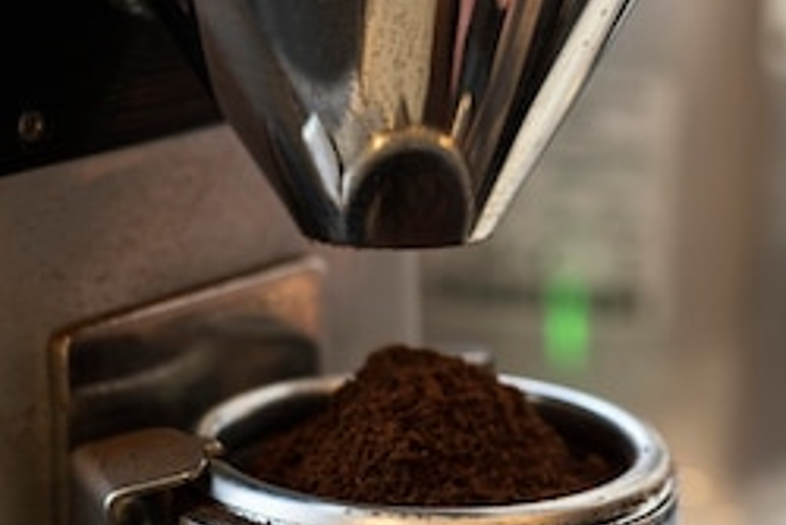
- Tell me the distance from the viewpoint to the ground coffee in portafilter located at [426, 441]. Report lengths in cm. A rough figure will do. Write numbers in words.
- Fifty-two centimetres.
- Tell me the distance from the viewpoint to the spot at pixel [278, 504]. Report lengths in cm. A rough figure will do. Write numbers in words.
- Fifty-one centimetres.
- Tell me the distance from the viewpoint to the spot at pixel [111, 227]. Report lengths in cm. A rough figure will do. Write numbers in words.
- Fifty-five centimetres.
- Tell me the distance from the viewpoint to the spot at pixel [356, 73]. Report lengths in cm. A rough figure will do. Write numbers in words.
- Forty-nine centimetres.
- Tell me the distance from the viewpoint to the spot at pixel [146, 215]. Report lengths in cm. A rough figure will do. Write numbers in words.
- Fifty-six centimetres.
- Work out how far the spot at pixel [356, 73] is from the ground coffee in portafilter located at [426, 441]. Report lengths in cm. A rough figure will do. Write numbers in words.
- Six centimetres.
